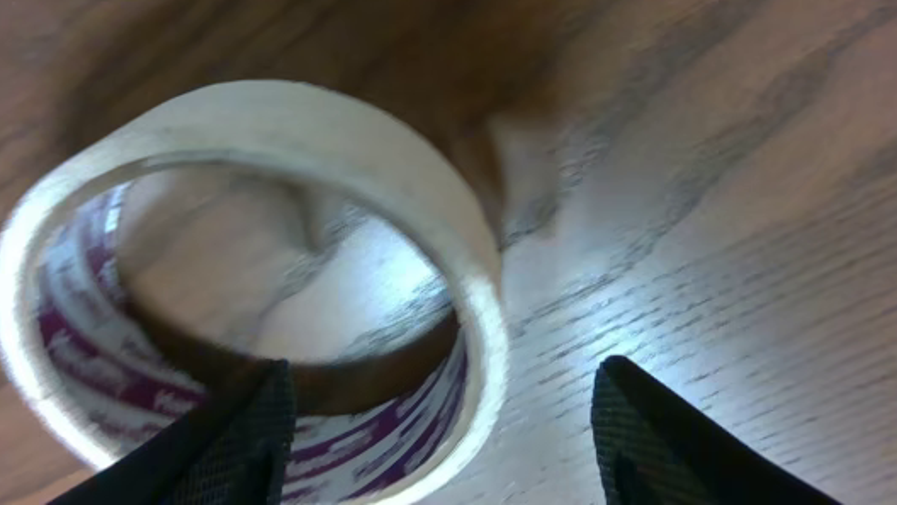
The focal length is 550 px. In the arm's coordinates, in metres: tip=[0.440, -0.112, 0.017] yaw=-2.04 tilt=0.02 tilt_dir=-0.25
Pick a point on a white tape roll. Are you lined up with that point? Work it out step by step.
White tape roll: pixel (289, 130)
Spot straight below the gripper: (442, 304)
Offset right in the image ≈ -0.024 m
Offset up in the image ≈ 0.046 m
Image right, in the arm's axes = (cos(yaw), sin(yaw)) = (cos(-2.04), sin(-2.04)) = (-0.452, -0.892)
Image up, in the arm's axes = (-sin(yaw), cos(yaw)) = (0.892, -0.452)
Move = offset right × image right + offset up × image up = -0.024 × (-0.452, -0.892) + 0.046 × (0.892, -0.452) = (0.052, 0.001) m
New position = tip + move = (0.440, -0.112) + (0.052, 0.001) = (0.492, -0.111) m
Length of the move = √(0.052² + 0.001²) = 0.052 m
Lined up (within 0.02 m)? 0.052 ≥ 0.02, so no
